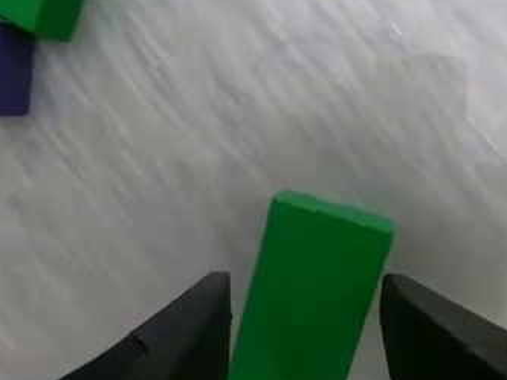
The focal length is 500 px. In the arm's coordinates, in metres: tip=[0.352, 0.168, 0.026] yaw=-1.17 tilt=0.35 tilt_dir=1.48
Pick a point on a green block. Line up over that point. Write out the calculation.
Green block: pixel (326, 241)
Where the gripper would land: (320, 283)
Offset right in the image ≈ 0.001 m
Offset up in the image ≈ 0.009 m
Image right, in the arm's axes = (cos(yaw), sin(yaw)) = (cos(-1.17), sin(-1.17)) = (0.390, -0.921)
Image up, in the arm's axes = (-sin(yaw), cos(yaw)) = (0.921, 0.390)
Move = offset right × image right + offset up × image up = 0.001 × (0.390, -0.921) + 0.009 × (0.921, 0.390) = (0.009, 0.003) m
Goal = tip + move = (0.352, 0.168) + (0.009, 0.003) = (0.361, 0.171) m
Length of the move = √(0.009² + 0.003²) = 0.009 m
Lined up before moving (within 0.02 m)? 0.009 < 0.02, so yes
